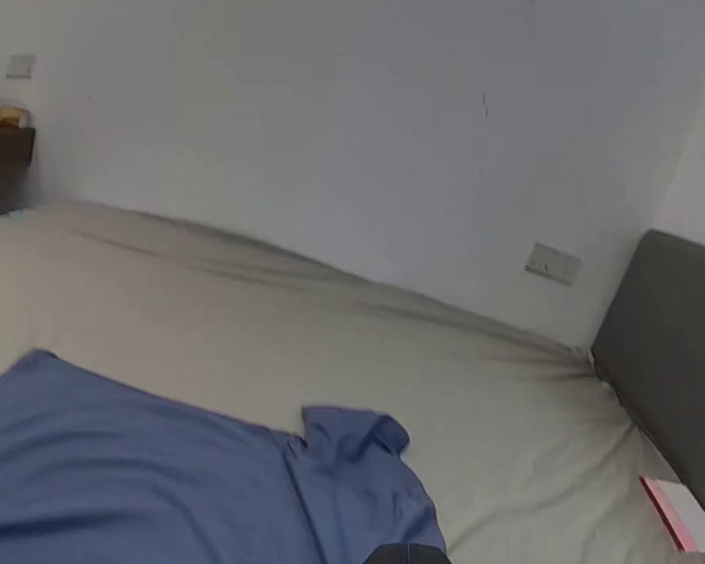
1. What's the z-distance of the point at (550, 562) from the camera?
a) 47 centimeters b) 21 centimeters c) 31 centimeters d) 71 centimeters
a
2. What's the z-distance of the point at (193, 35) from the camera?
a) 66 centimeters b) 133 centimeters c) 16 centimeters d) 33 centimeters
b
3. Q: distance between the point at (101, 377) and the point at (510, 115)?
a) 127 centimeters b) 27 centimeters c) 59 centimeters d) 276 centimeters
a
